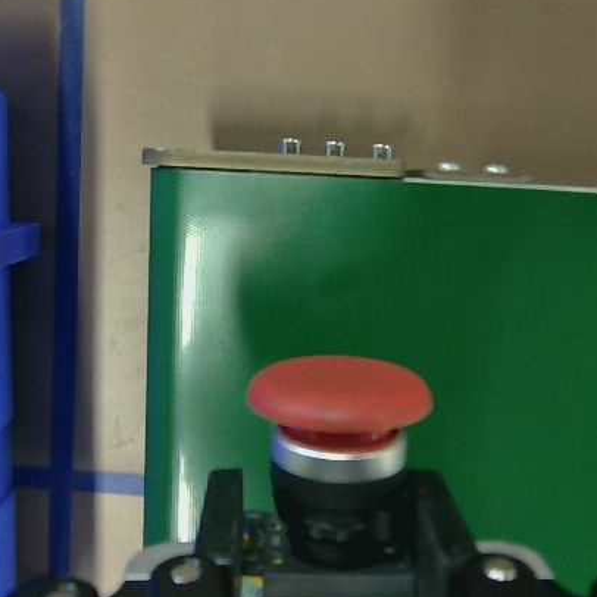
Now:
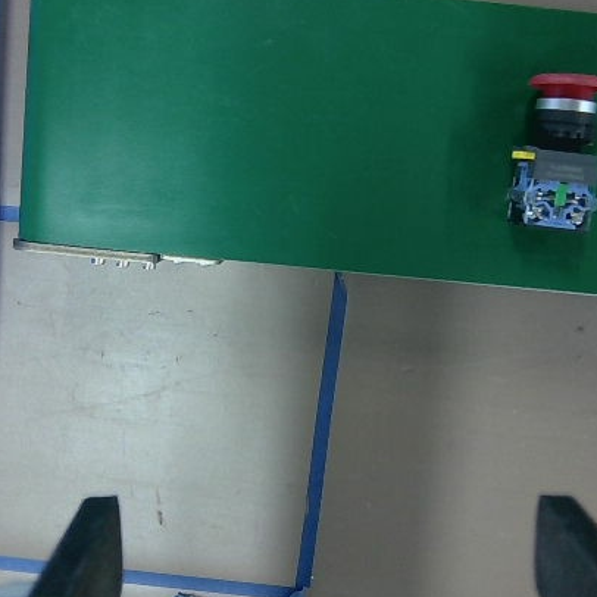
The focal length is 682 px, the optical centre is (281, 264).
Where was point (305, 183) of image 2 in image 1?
out of view
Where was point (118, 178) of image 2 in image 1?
hidden
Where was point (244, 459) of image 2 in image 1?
out of view
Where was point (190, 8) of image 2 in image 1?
[424, 238]
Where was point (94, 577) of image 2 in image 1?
on the gripper
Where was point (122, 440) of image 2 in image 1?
out of view
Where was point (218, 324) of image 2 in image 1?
out of view
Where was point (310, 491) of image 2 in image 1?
out of view
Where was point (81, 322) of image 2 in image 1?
out of view
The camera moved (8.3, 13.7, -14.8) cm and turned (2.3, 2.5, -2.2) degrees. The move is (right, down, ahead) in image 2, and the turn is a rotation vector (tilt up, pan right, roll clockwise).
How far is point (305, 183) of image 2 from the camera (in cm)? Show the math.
Match in image 1: out of view, so can't triangulate
Depth: about 37.0 cm
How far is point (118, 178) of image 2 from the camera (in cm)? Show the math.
Match in image 1: hidden, so can't triangulate
Depth: about 36.9 cm
